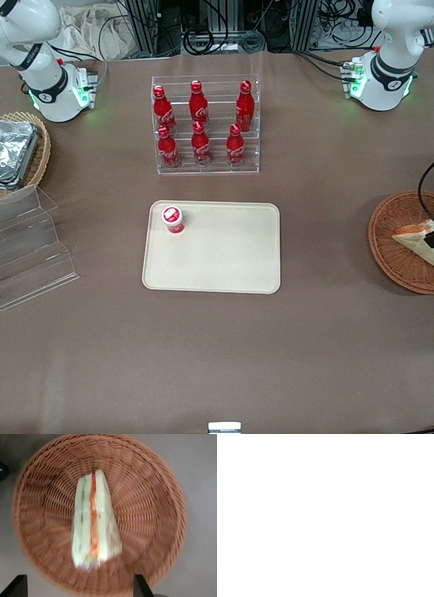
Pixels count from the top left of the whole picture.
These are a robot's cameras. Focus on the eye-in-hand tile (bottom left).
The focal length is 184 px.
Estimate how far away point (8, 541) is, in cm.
39.0
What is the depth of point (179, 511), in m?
0.28
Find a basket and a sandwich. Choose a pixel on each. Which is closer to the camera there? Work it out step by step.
Basket: at (152, 502), depth: about 31.9 cm
Sandwich: at (93, 520), depth: about 28.2 cm
Compare the depths: 28.2 < 31.9
Answer: sandwich
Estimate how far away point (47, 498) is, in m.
0.34
